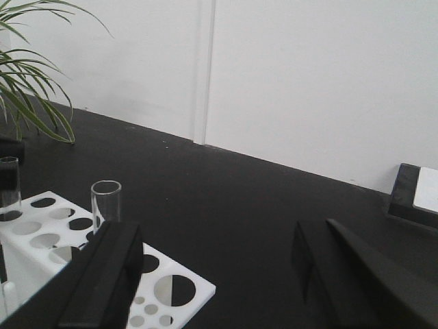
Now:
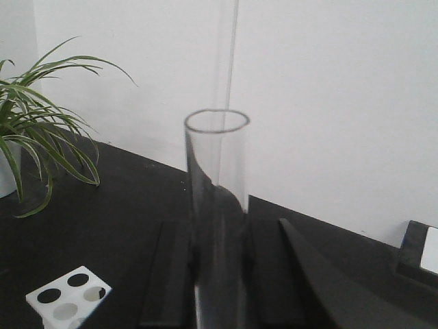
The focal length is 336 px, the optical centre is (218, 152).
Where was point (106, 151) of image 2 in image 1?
[82, 116]
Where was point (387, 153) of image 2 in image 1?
[376, 94]
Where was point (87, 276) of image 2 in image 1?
[53, 199]
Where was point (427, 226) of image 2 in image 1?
[419, 167]
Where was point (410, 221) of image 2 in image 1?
[402, 164]
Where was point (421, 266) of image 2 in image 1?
[414, 204]
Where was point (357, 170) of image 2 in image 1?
[346, 114]
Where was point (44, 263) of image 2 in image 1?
hidden
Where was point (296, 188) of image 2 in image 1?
[283, 140]
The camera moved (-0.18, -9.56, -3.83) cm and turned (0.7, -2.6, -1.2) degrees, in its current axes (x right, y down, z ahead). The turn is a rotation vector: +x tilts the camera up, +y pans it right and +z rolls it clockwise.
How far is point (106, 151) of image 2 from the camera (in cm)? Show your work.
Same point in image 1: (82, 116)
Lens distortion: small
Without the rotation = (82, 116) rotated by (-0.7, 2.6, 1.2) degrees = (100, 118)
Disparity in y = 118 − 151 = -33 px
Pixels from centre = 118 − 152 = -34 px
Depth = (focal length × move down − pixels from centre × move ahead) ÷ disparity = (336 × (-9.56) − (-34) × (-3.83)) ÷ (-33) = (-3212.16 − 130.22) ÷ (-33) = -3342.38 ÷ (-33) = 101.3 cm
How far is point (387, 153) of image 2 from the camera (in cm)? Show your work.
Same point in image 1: (376, 94)
Lens distortion: small
Without the rotation = (376, 94) rotated by (-0.7, 2.6, 1.2) degrees = (396, 100)
Disparity in y = 100 − 153 = -53 px
Pixels from centre = 100 − 152 = -52 px
Depth = (focal length × move down − pixels from centre × move ahead) ÷ disparity = (336 × (-9.56) − (-52) × (-3.83)) ÷ (-53) = (-3212.16 − 199.16) ÷ (-53) = -3411.32 ÷ (-53) = 64.4 cm
